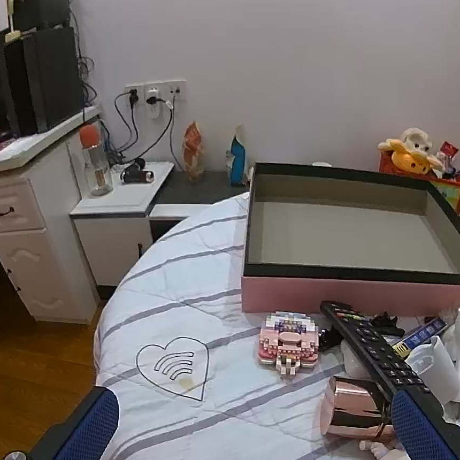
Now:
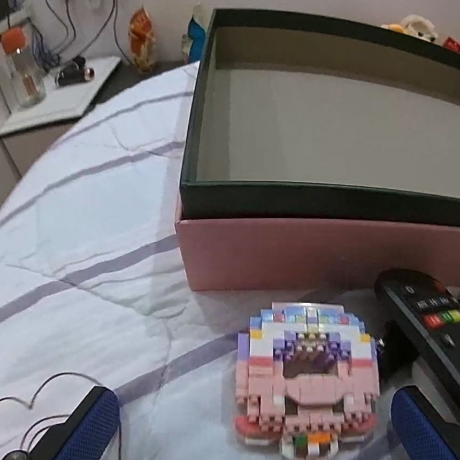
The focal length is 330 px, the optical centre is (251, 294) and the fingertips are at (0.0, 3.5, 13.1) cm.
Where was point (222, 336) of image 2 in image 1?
[256, 327]
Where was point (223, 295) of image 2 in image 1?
[258, 313]
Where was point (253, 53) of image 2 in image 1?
[278, 190]
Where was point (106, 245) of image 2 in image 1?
[203, 290]
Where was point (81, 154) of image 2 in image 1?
[183, 246]
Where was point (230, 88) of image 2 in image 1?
[263, 213]
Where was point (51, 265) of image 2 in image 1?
[175, 296]
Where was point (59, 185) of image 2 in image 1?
[174, 260]
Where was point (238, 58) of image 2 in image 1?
[269, 194]
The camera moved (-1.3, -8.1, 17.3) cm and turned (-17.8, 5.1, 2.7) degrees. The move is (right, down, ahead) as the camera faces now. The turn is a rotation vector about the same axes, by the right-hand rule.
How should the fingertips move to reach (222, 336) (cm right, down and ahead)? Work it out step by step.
Match in image 1: (256, 327)
Lens distortion: small
With the camera's turn undone = (256, 327) rotated by (17.8, -5.1, -2.7) degrees = (225, 224)
Disparity in y = 224 - 336 = -112 px
Pixels from centre = 224 - 294 = -70 px
Depth = (focal length * move down - pixels from centre * move ahead) / disparity = (330 * (-8.1) - (-70) * 17.3) / (-112) = (-2673 - (-1211)) / (-112) = -1462 / (-112) = 13.1 cm
Right of the camera = (x - centre x) * depth / focal length = (222 - 251) * 13.1 / 330 = -1.2 cm
Down from the camera = (y - centre y) * depth / focal length = (336 - 294) * 13.1 / 330 = 1.7 cm
From the fingertips = (right, down, depth) - fingertips = (-1.2, 1.7, 13.1) - (0.0, 3.5, 13.1) = (-1.2, -1.8, 0.0) cm
Is that point where the fingertips would close? maybe
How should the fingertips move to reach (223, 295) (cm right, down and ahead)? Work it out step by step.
Match in image 1: (258, 313)
Lens distortion: small
With the camera's turn undone = (258, 313) rotated by (17.8, -5.1, -2.7) degrees = (227, 209)
Disparity in y = 209 - 295 = -86 px
Pixels from centre = 209 - 294 = -85 px
Depth = (focal length * move down - pixels from centre * move ahead) / disparity = (330 * (-8.1) - (-85) * 17.3) / (-86) = (-2673 - (-1470.5)) / (-86) = -1202.5 / (-86) = 14.0 cm
Right of the camera = (x - centre x) * depth / focal length = (223 - 251) * 14.0 / 330 = -1.2 cm
Down from the camera = (y - centre y) * depth / focal length = (295 - 294) * 14.0 / 330 = 0.0 cm
From the fingertips = (right, down, depth) - fingertips = (-1.2, 0.0, 14.0) - (0.0, 3.5, 13.1) = (-1.2, -3.5, 0.9) cm
Is that point where the fingertips would close? no
